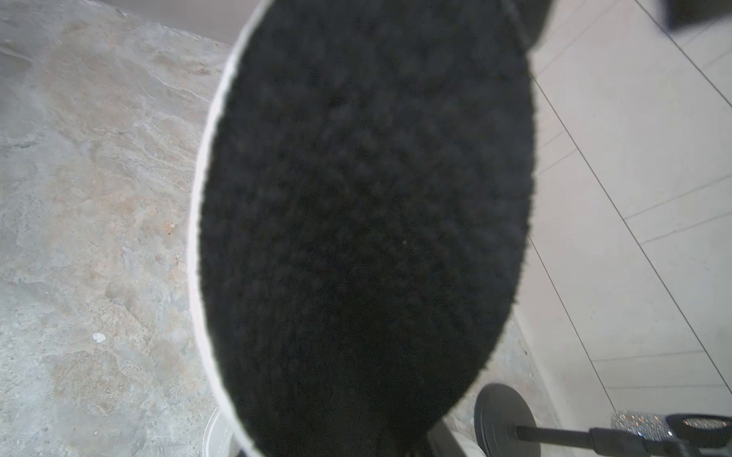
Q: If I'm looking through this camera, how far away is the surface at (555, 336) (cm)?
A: 48.8 cm
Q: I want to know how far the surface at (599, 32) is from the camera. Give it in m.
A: 0.451 m
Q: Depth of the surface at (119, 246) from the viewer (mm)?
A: 252 mm
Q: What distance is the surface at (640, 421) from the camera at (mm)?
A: 307 mm
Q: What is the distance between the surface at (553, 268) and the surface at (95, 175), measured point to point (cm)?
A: 66.7 cm
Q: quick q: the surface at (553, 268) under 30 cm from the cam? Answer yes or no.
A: No
